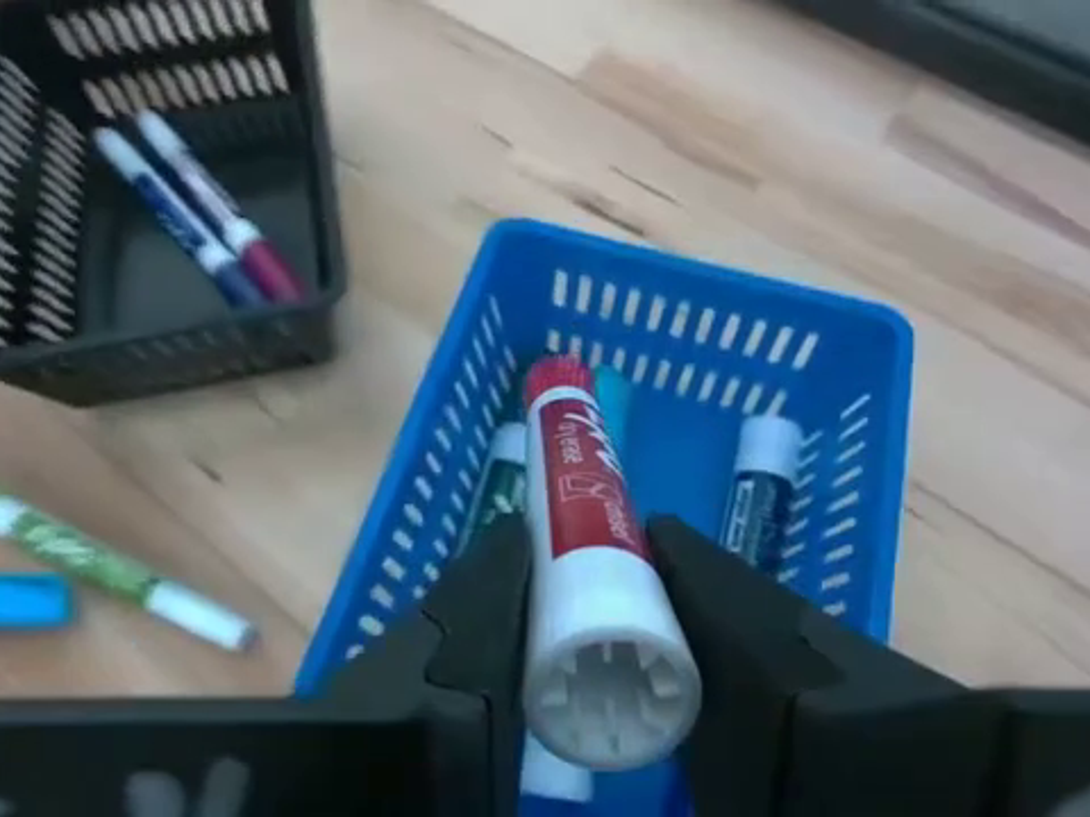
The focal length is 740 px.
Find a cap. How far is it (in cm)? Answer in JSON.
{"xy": [173, 602], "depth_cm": 20.5}
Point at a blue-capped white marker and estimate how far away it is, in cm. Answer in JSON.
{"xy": [5, 600], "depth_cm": 20.4}
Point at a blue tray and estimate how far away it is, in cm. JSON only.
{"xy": [736, 343], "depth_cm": 20.6}
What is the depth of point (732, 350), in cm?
20.9
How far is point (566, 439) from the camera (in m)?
0.12
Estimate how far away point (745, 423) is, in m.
0.22
